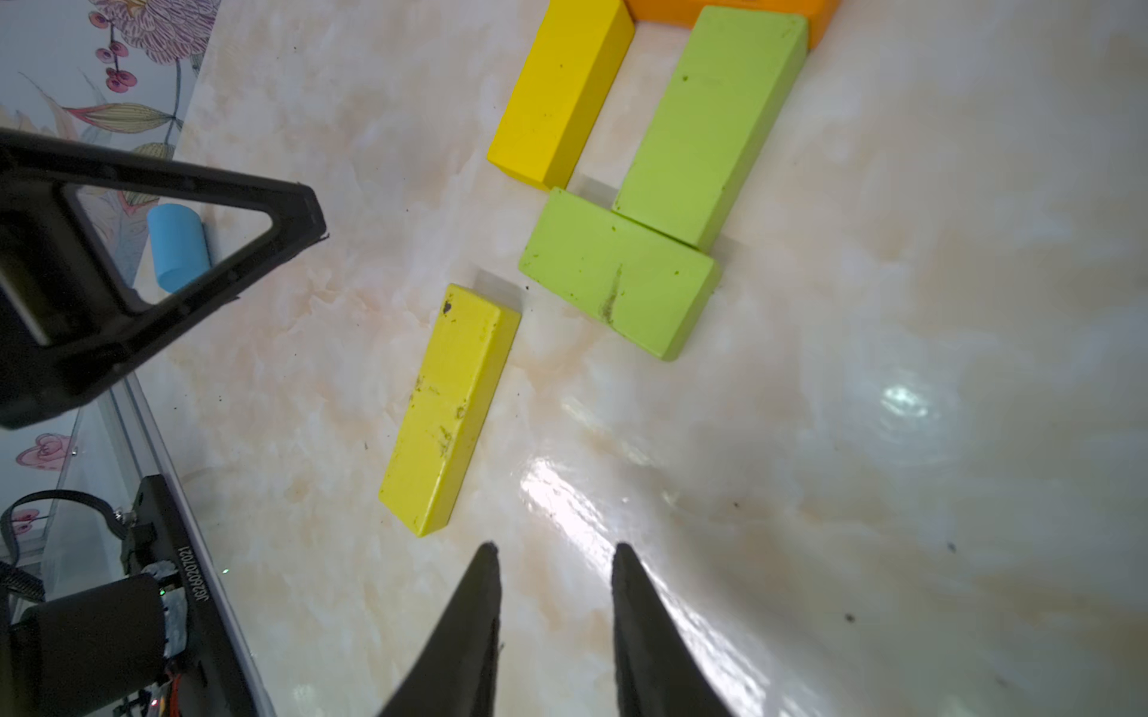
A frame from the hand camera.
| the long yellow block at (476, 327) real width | 3 centimetres |
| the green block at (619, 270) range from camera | 12 centimetres |
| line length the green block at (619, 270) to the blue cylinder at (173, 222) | 34 centimetres |
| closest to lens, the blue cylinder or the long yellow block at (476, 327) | The long yellow block |
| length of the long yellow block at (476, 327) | 9 centimetres |
